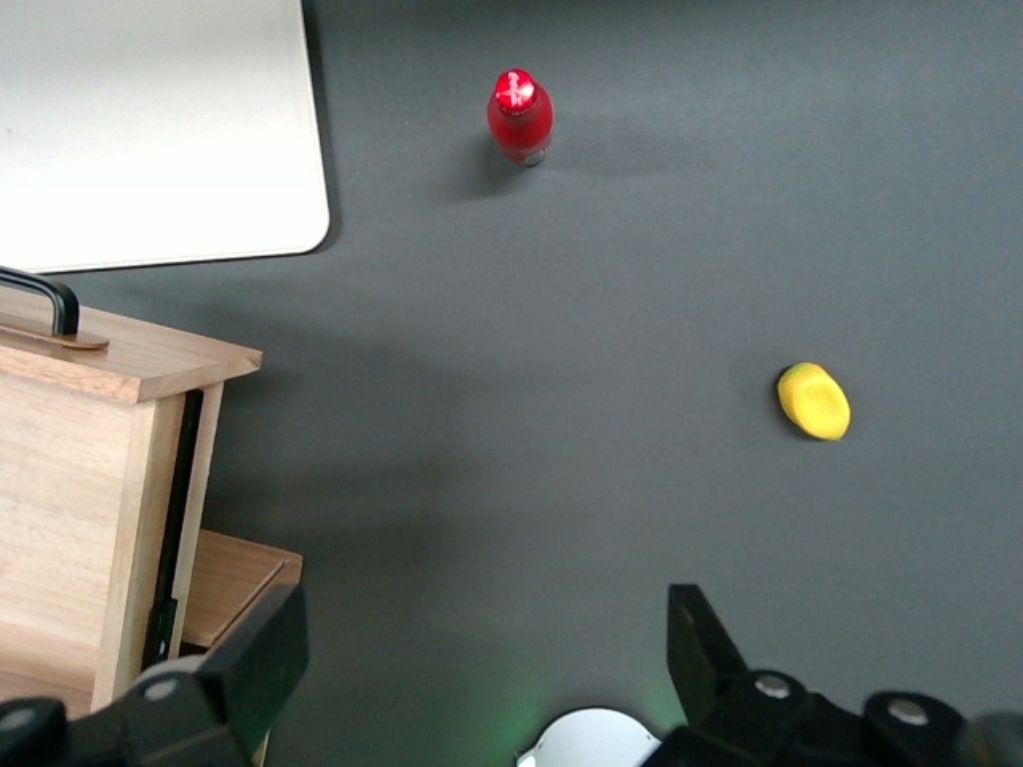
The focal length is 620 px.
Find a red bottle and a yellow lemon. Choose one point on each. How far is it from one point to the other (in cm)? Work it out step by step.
Red bottle: pixel (520, 111), depth ~ 41.5 cm
Yellow lemon: pixel (811, 395), depth ~ 59.2 cm
Gap across the image ~ 34.2 cm
Depth gap = 59.2 - 41.5 = 17.7 cm
Total distance = sqrt(gap across the image**2 + depth gap**2) = sqrt(34.2**2 + 17.7**2) = 38.5 cm
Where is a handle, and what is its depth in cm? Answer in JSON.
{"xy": [61, 296], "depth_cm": 37.2}
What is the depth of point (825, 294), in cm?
61.1
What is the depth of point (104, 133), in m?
0.602
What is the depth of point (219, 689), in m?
0.104
